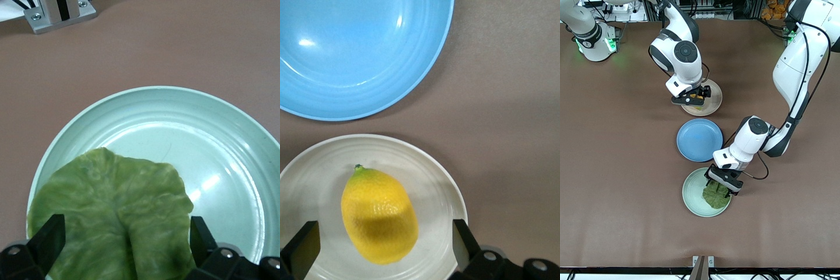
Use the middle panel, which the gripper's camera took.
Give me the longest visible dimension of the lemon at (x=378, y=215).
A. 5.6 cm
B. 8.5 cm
B
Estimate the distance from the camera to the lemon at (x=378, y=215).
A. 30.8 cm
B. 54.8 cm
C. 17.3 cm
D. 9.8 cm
C
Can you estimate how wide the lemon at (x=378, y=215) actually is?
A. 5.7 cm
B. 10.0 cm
A
